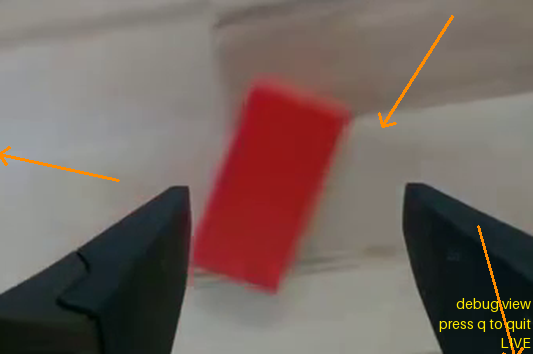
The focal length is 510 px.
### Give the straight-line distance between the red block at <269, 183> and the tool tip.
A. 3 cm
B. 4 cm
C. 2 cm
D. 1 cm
B.

